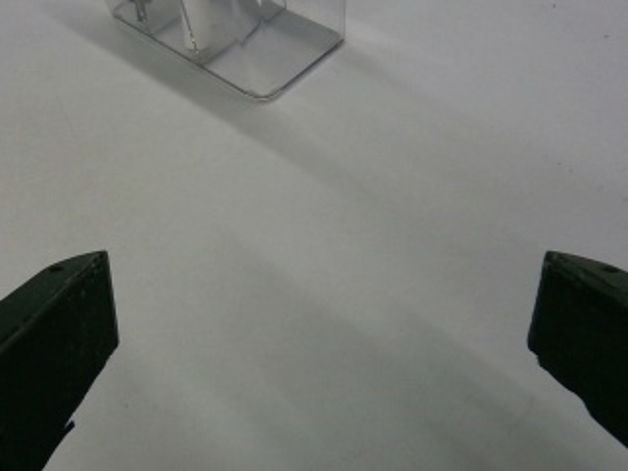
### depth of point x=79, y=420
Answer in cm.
12

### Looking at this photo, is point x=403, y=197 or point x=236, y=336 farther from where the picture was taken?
point x=403, y=197

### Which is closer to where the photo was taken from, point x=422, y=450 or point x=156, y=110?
point x=422, y=450

